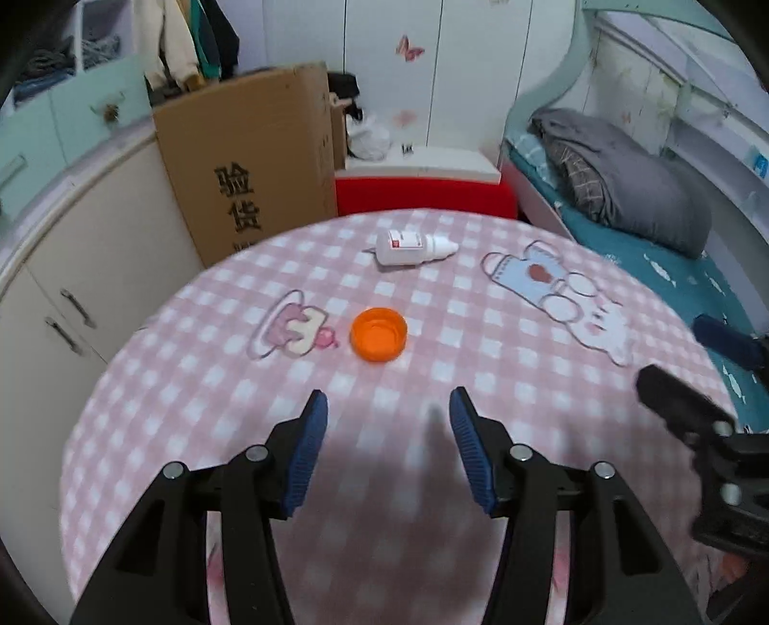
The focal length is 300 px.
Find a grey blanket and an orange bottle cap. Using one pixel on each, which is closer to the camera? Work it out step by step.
Grey blanket: pixel (620, 188), depth: about 68.3 cm
Orange bottle cap: pixel (379, 333), depth: about 15.6 cm
Depths: 15.6 < 68.3
Closer to the camera: orange bottle cap
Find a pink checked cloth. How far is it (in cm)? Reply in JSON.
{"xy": [192, 384], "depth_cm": 14.3}
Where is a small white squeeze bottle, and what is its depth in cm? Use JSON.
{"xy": [413, 246], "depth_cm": 18.9}
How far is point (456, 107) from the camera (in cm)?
106.7
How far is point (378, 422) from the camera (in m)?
0.137
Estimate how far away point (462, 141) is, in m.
1.202
